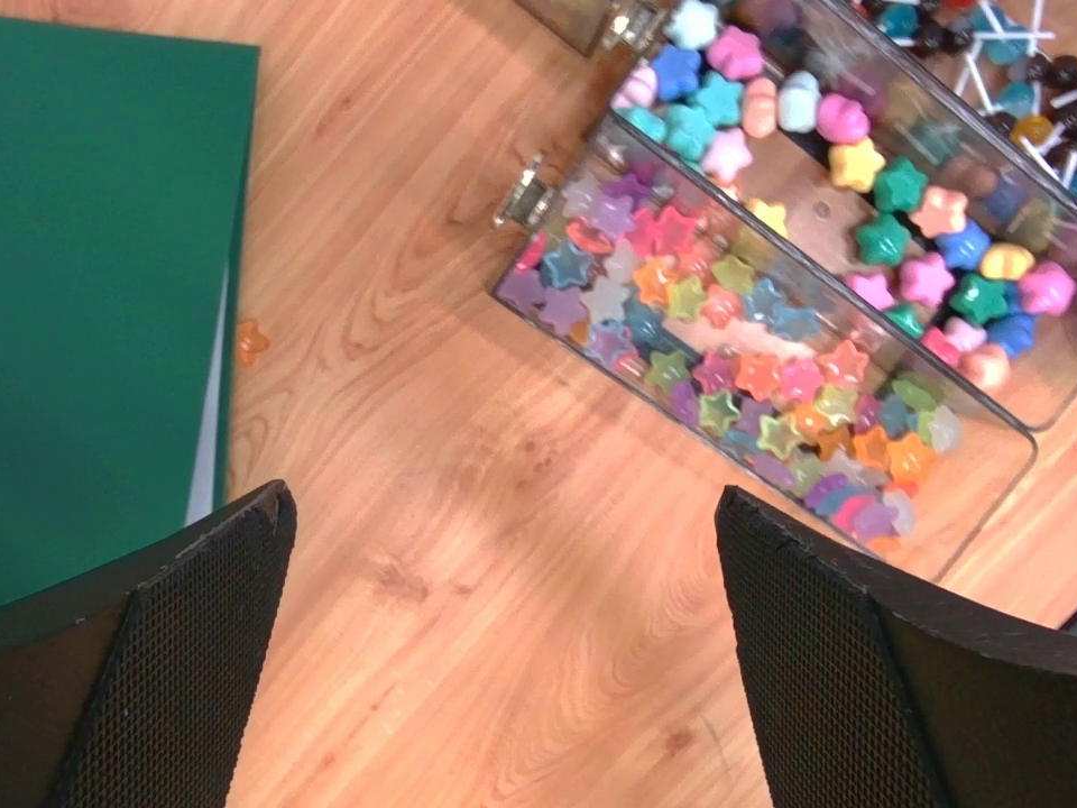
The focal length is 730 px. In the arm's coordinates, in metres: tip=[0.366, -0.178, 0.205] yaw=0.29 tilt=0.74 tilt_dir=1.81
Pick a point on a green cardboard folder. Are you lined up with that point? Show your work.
Green cardboard folder: pixel (16, 153)
Where the gripper would land if it went straight down: (489, 395)
Error right in the picture ≈ -0.189 m
Error up in the picture ≈ 0.100 m
Picture right, in the arm's axes = (cos(yaw), sin(yaw)) = (cos(0.29), sin(0.29)) = (0.958, 0.286)
Picture up, in the arm's axes = (-sin(yaw), cos(yaw)) = (-0.286, 0.958)
Move = error right × picture right + error up × picture up = -0.189 × (0.958, 0.286) + 0.100 × (-0.286, 0.958) = (-0.210, 0.042) m
Goal = tip + move = (0.366, -0.178) + (-0.210, 0.042) = (0.156, -0.136) m
Length of the move = √((-0.210)² + 0.042²) = 0.214 m
Lined up (within 0.02 m)? 0.214 ≥ 0.02, so no
